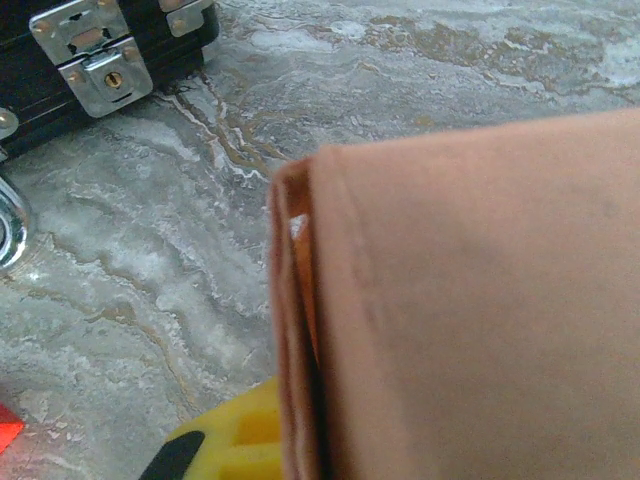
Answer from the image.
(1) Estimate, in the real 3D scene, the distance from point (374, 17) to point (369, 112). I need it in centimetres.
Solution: Straight line: 6.4 centimetres.
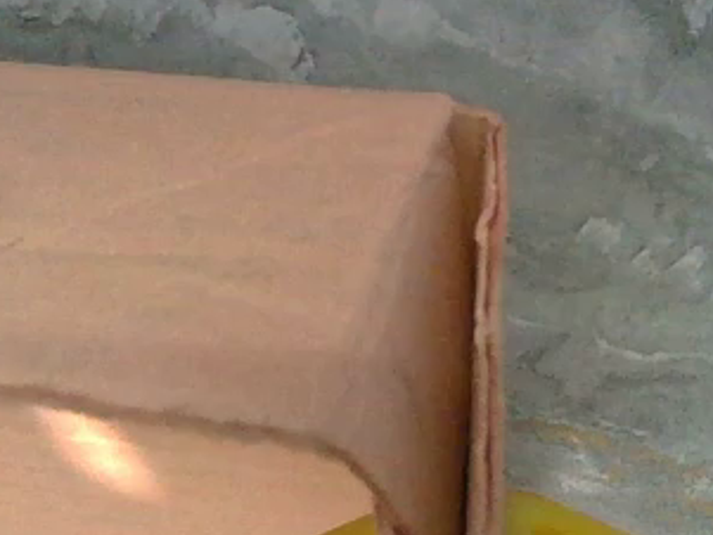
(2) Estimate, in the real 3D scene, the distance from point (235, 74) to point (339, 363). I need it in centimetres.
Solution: Straight line: 6.2 centimetres.
